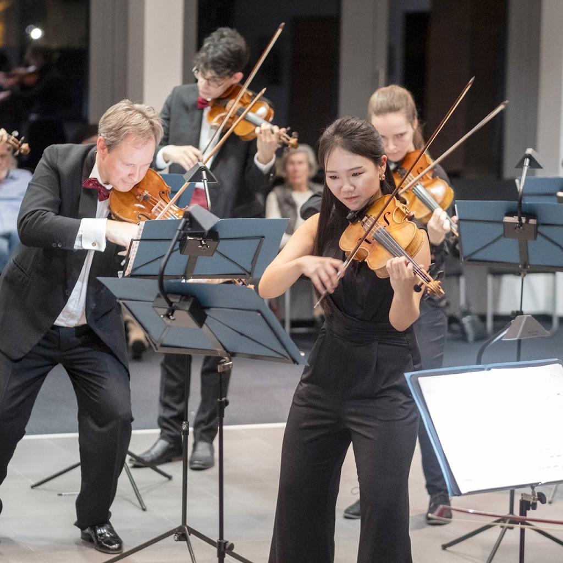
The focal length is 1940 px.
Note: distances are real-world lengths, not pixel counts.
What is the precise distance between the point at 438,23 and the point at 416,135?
9179 mm

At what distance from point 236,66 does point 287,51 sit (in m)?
7.63

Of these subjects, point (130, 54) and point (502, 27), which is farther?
point (502, 27)

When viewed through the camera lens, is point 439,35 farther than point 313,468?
Yes

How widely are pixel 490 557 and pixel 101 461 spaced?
1304mm

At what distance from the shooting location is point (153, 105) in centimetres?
1298

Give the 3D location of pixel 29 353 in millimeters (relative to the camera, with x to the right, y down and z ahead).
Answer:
(-808, 231, 6223)

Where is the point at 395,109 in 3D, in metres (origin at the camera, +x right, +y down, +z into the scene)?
(0.40, -0.60, 6.77)

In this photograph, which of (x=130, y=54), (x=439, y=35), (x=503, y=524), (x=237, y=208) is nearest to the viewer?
(x=503, y=524)

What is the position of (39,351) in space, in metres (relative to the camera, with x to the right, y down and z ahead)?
(-0.78, 0.22, 6.24)

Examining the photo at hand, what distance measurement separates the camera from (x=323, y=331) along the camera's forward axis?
16.6 ft

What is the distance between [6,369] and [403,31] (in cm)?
1011

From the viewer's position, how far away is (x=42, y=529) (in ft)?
22.3

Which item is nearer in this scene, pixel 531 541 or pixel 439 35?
pixel 531 541

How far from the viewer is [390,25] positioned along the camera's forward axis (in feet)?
51.5

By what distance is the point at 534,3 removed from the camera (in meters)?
16.1

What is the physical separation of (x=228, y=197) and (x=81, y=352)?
78.1 inches

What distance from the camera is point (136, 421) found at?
9.59 meters

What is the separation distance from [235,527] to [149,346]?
20.0 ft

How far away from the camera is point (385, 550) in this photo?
469 centimetres

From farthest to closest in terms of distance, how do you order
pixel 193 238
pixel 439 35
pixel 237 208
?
pixel 439 35 → pixel 237 208 → pixel 193 238

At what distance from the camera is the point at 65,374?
38.1 ft

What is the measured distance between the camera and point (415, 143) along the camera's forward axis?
7043 millimetres
